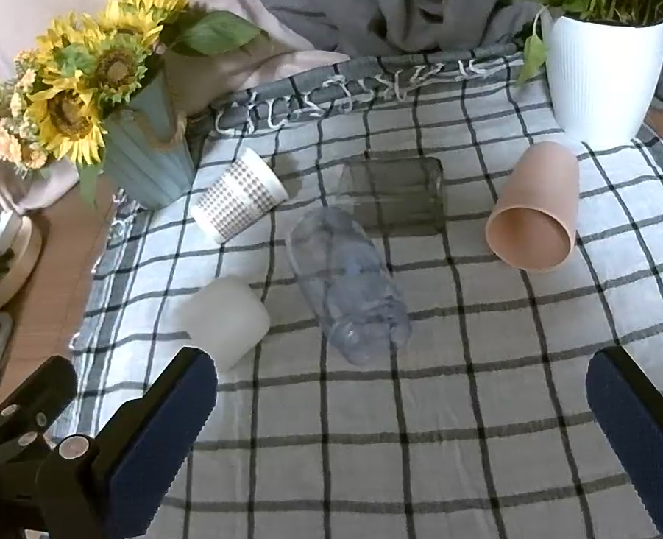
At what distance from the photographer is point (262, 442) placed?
344 mm

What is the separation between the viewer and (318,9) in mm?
554

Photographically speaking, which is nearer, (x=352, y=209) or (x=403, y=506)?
(x=403, y=506)

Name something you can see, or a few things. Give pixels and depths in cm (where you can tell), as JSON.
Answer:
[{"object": "clear plastic cup", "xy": [352, 286]}, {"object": "pink cup", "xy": [536, 206], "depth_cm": 31.4}, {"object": "white plant pot", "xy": [605, 83], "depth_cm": 35.3}, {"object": "dark glass tumbler", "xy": [398, 197]}]

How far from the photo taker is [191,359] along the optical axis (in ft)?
0.345

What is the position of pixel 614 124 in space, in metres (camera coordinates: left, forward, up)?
(-0.297, 0.394, 0.149)

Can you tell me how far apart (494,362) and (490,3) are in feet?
1.365

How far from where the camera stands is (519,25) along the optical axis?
50.9cm

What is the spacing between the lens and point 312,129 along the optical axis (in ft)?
1.900

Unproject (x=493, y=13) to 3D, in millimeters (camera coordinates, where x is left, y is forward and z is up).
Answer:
(-201, 490, 328)

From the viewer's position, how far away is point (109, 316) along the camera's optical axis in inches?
18.81

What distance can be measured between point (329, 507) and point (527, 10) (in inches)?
24.32

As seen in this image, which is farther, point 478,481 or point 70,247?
point 70,247

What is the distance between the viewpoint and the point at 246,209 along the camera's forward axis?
468mm

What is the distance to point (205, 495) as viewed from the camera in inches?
12.89

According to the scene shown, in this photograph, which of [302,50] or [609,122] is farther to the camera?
[302,50]

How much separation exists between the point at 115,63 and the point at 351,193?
287 mm

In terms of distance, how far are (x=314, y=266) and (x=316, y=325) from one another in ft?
0.219
